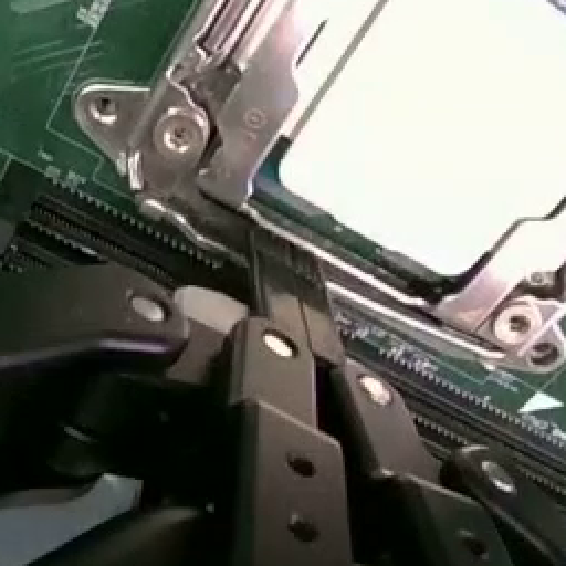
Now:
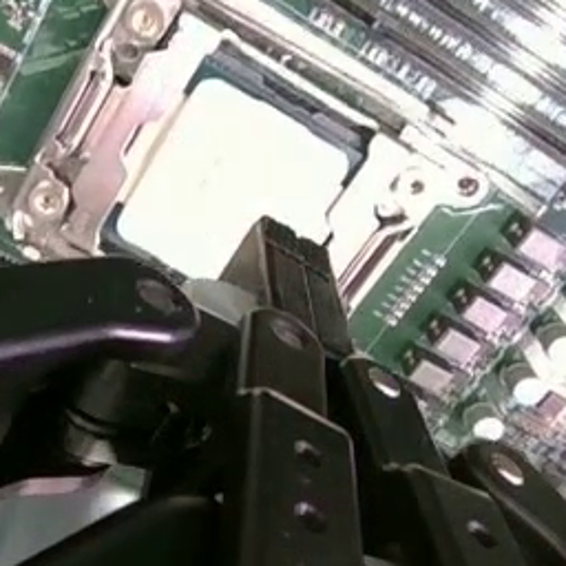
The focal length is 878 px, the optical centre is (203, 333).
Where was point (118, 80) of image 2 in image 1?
out of view
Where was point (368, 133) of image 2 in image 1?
out of view
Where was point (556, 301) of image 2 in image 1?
out of view
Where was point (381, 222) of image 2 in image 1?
out of view
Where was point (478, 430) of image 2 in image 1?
out of view
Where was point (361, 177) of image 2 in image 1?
out of view
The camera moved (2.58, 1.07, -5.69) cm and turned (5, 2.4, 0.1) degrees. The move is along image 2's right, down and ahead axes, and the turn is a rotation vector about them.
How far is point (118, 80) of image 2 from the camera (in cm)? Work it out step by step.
In image 1: out of view, so can't triangulate
Depth ≈ 18.8 cm
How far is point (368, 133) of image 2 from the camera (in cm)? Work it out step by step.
In image 1: out of view, so can't triangulate
Depth ≈ 19.1 cm
